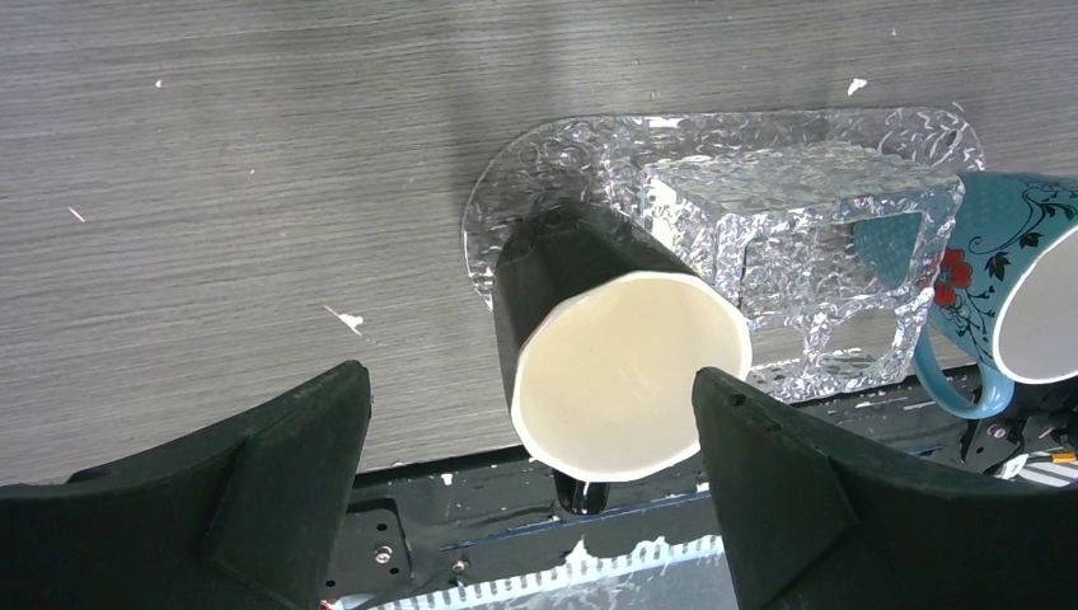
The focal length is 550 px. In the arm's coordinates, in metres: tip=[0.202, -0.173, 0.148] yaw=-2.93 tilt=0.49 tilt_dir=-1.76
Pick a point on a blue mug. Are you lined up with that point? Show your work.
Blue mug: at (1004, 304)
Where the gripper would land: (514, 335)
Offset right in the picture ≈ 0.191 m
Offset up in the picture ≈ -0.005 m, ignoring height (the point only appears above the landing spot because of the viewpoint)
Picture right, in the arm's axes = (cos(yaw), sin(yaw)) = (cos(-2.93), sin(-2.93)) = (-0.978, -0.210)
Picture up, in the arm's axes = (-sin(yaw), cos(yaw)) = (0.210, -0.978)
Move = offset right · picture right + offset up · picture up = 0.191 · (-0.978, -0.210) + (-0.005) · (0.210, -0.978) = (-0.188, -0.035) m
New position = tip + move = (0.202, -0.173) + (-0.188, -0.035) = (0.014, -0.208) m
Distance to move = √((-0.188)² + (-0.035)²) = 0.191 m
Lined up (within 0.02 m)? 0.191 ≥ 0.02, so no
